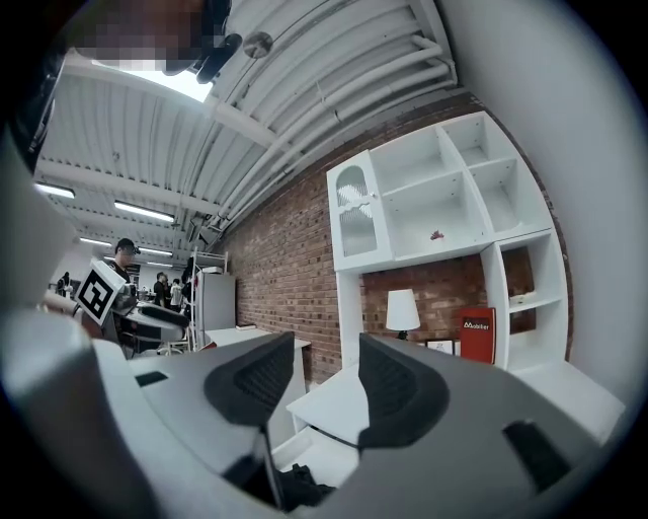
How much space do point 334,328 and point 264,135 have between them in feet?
6.797

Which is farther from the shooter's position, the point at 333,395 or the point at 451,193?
the point at 451,193

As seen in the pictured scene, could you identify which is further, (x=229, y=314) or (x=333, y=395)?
(x=229, y=314)

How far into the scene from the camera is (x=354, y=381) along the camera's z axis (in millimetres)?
557

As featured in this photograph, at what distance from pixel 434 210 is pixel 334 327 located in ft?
3.432

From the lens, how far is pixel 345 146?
132.9cm

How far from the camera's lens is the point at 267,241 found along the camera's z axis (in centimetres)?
191.3

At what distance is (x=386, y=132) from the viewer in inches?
41.84

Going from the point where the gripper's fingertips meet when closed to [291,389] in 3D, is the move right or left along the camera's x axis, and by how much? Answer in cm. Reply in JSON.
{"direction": "left", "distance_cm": 27.5}

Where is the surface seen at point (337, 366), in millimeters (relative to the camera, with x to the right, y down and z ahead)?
(85, 832, 1044)

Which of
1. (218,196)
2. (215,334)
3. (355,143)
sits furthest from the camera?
(218,196)

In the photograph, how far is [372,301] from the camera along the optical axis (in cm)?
97.0

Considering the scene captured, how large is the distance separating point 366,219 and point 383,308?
572mm

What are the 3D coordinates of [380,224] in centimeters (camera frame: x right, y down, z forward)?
(24.3, -15.6, 66.7)

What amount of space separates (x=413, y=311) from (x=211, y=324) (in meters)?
2.561

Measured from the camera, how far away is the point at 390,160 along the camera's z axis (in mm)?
812

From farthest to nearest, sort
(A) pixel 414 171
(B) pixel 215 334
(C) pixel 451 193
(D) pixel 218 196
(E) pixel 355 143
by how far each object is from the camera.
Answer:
(D) pixel 218 196
(B) pixel 215 334
(E) pixel 355 143
(A) pixel 414 171
(C) pixel 451 193

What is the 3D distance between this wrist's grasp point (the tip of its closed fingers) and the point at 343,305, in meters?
0.698

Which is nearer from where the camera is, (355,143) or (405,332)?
(405,332)

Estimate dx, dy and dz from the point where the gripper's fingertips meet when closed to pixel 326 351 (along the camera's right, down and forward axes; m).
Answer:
(0.005, 0.692, 1.023)

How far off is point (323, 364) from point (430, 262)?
111.3cm

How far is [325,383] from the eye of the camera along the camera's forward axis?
558 millimetres

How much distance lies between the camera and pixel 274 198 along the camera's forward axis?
199.9 centimetres

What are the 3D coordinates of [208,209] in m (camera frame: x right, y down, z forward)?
(-2.463, -1.030, 2.639)

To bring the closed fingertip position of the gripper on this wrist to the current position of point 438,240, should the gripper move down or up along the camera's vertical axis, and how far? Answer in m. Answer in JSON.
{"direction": "up", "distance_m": 0.127}

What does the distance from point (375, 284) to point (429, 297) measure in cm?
34.5

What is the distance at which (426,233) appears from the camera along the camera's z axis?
0.758 meters
